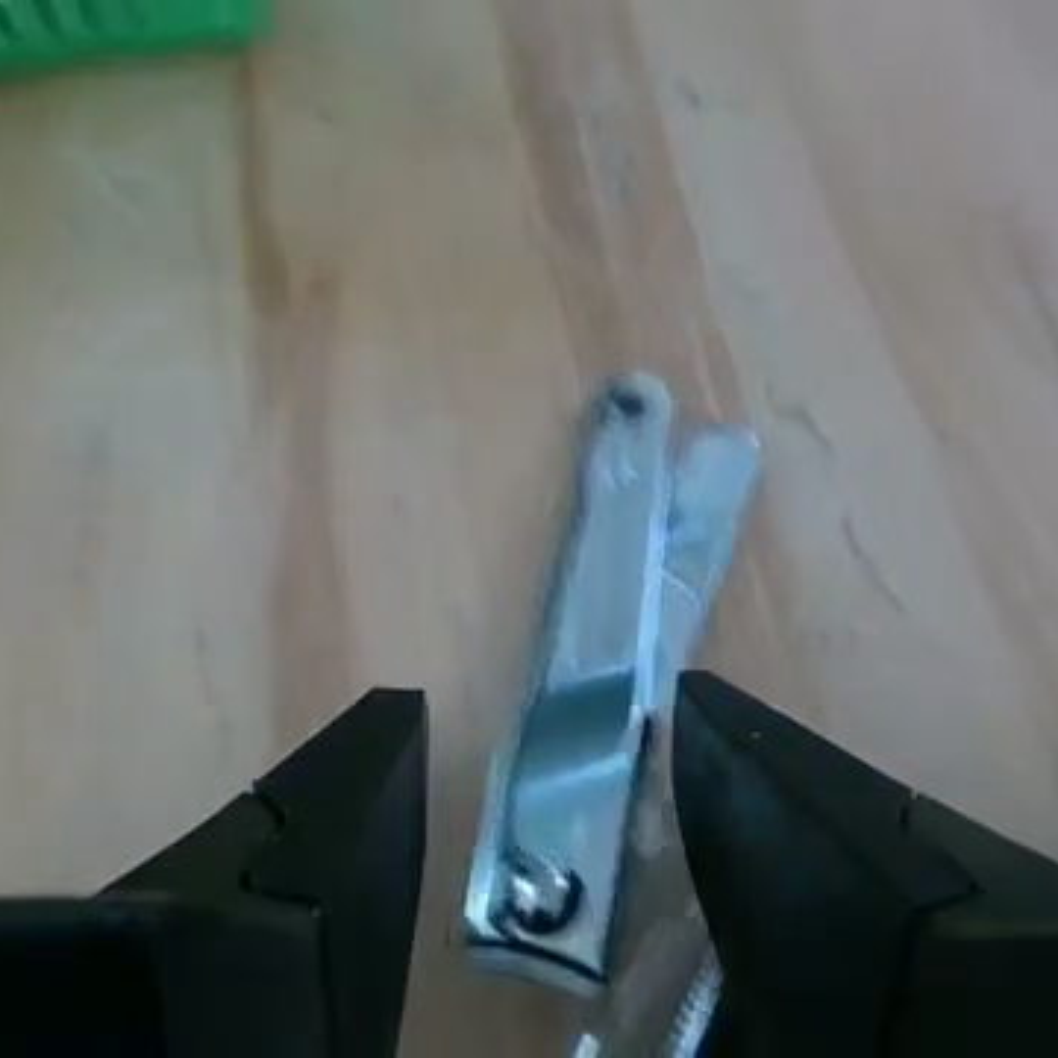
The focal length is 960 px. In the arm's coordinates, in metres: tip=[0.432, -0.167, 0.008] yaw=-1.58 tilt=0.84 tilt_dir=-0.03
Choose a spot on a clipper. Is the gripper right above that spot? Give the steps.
Clipper: at (574, 747)
Spot straight below the gripper: (539, 722)
Gap right in the image ≈ 0.004 m
Gap up in the image ≈ -0.003 m
Image right, in the arm's axes = (cos(yaw), sin(yaw)) = (cos(-1.58), sin(-1.58)) = (-0.009, -1.000)
Image up, in the arm's axes = (-sin(yaw), cos(yaw)) = (1.000, -0.009)
Move = gap right · image right + gap up · image up = 0.004 · (-0.009, -1.000) + (-0.003) · (1.000, -0.009) = (-0.003, -0.004) m
Target = tip + move = (0.432, -0.167) + (-0.003, -0.004) = (0.429, -0.171) m
Distance to move = √((-0.003)² + (-0.004)²) = 0.005 m
Lined up (within 0.02 m)? 0.005 < 0.02, so yes
